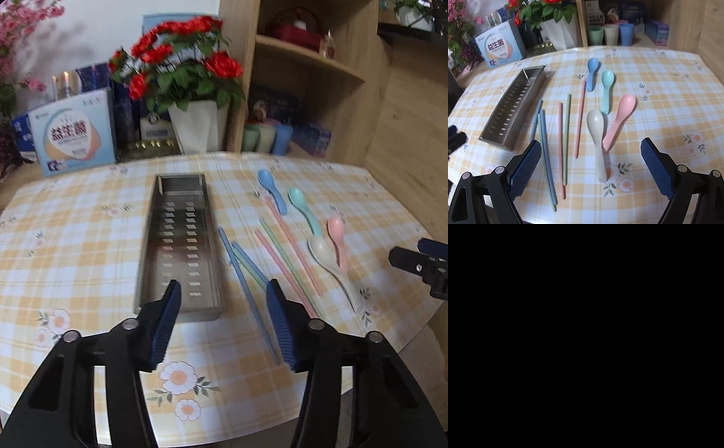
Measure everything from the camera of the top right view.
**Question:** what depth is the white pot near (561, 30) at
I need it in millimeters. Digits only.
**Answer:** 457

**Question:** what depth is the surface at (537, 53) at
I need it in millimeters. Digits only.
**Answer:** 649

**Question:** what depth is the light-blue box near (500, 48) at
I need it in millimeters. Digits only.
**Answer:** 577

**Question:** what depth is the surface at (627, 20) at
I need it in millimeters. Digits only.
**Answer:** 617

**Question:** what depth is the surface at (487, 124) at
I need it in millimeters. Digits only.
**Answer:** 278

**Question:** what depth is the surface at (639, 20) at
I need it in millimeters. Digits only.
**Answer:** 610

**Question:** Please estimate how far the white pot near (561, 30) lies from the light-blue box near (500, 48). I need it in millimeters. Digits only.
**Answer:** 392

